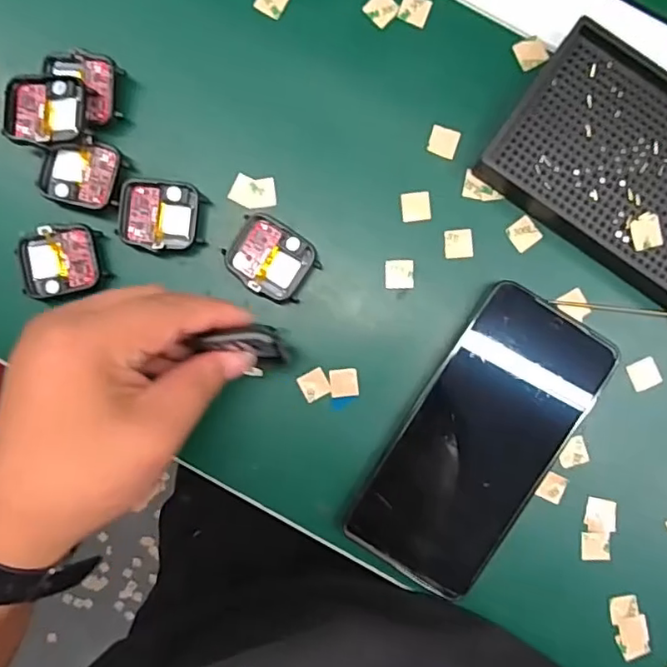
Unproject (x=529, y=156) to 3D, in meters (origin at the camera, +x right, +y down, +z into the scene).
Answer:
(0.103, -0.093, 0.310)

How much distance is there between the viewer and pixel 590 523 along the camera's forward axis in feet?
1.045

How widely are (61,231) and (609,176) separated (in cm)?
29.6

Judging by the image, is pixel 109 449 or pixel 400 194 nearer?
pixel 109 449

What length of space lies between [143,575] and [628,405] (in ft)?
1.227

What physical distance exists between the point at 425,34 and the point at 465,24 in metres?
0.023

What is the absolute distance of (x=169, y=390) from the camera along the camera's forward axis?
259 millimetres

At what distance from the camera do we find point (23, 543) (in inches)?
9.18

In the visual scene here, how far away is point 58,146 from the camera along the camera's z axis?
12.48 inches

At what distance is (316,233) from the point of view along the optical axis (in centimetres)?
33.0

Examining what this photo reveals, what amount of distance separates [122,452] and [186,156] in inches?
6.90

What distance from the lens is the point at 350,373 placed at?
0.325 meters

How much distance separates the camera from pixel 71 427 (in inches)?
9.04

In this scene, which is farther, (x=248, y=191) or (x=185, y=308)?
(x=248, y=191)

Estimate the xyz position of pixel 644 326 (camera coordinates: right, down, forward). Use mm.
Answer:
(171, -4, 318)

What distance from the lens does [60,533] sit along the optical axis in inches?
9.36

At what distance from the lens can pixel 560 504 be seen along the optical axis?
319 millimetres

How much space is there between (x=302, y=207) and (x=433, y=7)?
0.131 meters

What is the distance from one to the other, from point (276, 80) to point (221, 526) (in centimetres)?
35.2

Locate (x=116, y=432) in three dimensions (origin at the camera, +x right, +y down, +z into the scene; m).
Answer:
(-0.089, 0.041, 0.240)
